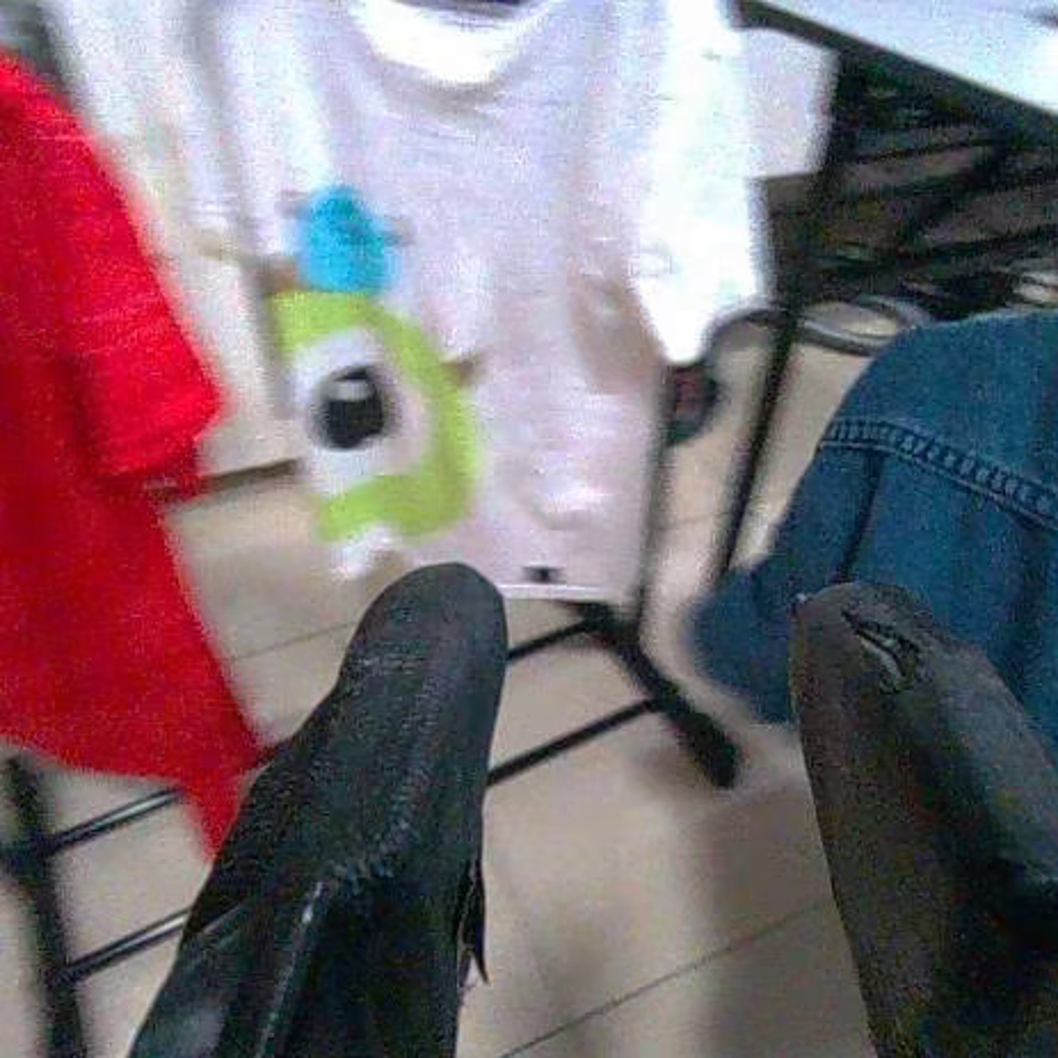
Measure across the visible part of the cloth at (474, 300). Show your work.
True span ~ 37.1 cm
Endpoints: (275, 300), (743, 300)
Span in pixels = 743 - 275 = 468 px
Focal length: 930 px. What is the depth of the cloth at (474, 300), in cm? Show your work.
Distance from the camera = focal length * true span / span in pixels = 930 * 37.1 / 468 = 73.7 cm
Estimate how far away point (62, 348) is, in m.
0.514
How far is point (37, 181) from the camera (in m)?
0.464
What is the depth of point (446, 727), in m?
0.070
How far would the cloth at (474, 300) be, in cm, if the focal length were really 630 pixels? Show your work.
Distance from the camera = focal length * true span / span in pixels = 630 * 37.1 / 468 = 49.9 cm
